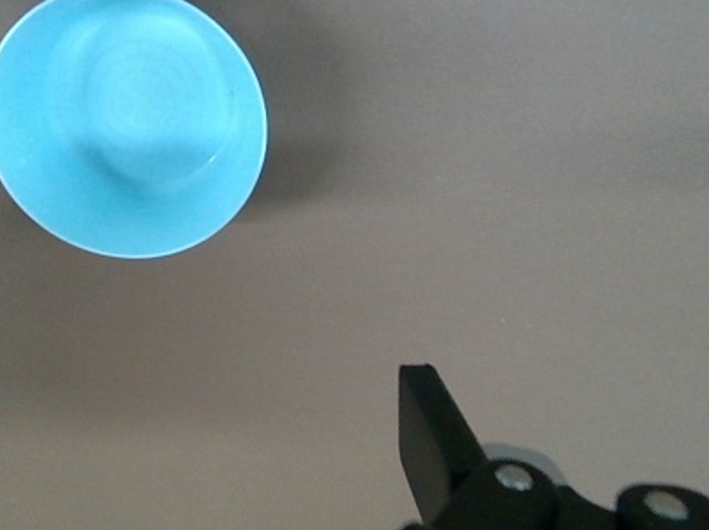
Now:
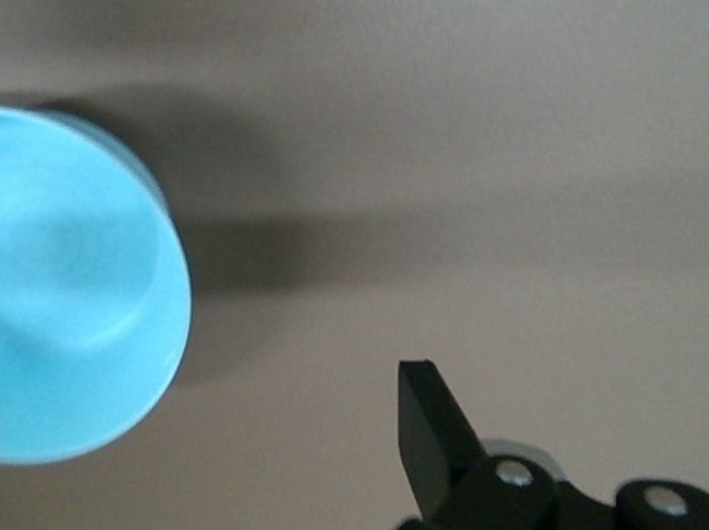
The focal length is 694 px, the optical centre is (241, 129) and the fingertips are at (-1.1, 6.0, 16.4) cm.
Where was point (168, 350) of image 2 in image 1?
[233, 196]
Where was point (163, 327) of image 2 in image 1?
[229, 178]
